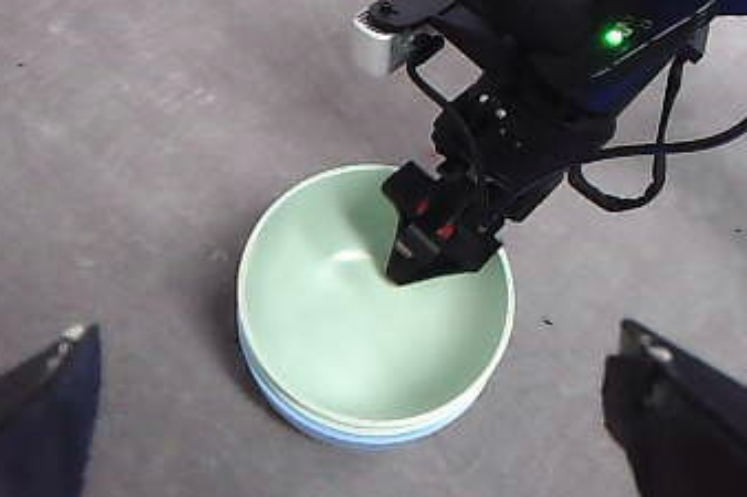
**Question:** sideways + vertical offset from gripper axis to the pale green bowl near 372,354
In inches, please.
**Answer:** Go 0.3 in to the right and 8.7 in down.

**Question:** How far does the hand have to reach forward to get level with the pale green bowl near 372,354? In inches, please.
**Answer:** 14.0 in from the fingertips.

